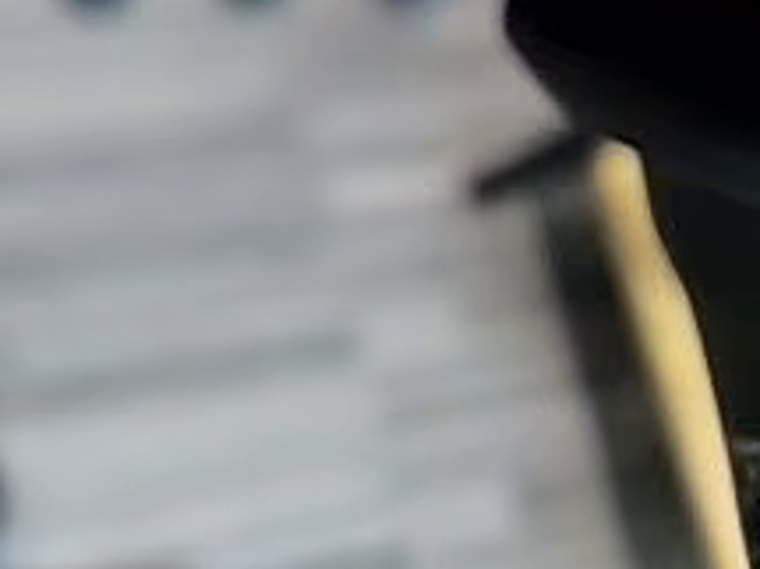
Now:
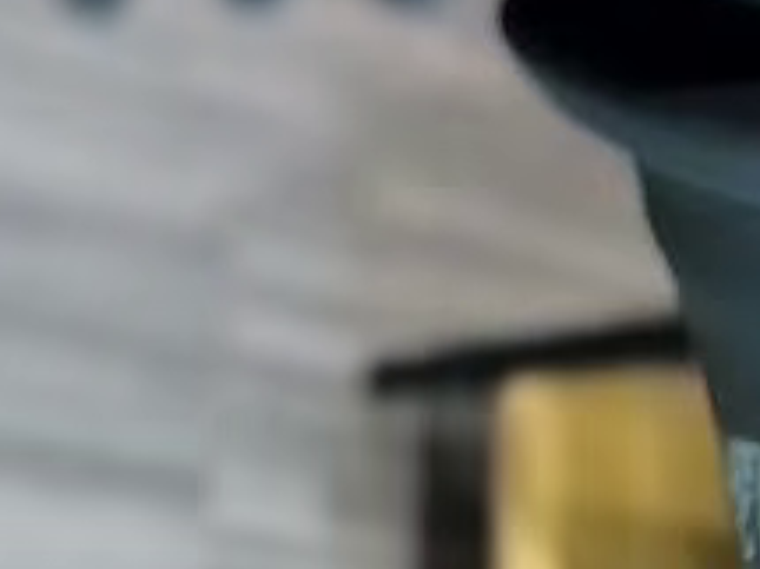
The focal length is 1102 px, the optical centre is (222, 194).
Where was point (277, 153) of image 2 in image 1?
[309, 19]
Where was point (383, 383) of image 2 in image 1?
[484, 195]
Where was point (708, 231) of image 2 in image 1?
on the gripper
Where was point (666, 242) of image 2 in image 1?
on the gripper
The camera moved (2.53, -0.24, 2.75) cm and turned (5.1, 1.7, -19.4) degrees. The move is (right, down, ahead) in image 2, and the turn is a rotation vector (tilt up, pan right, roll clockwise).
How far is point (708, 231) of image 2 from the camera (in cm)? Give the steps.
Match in image 1: it moves with the camera, so can't triangulate
Estimated depth ≈ 9.3 cm
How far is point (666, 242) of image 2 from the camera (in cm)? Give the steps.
Match in image 1: it moves with the camera, so can't triangulate
Estimated depth ≈ 10.1 cm
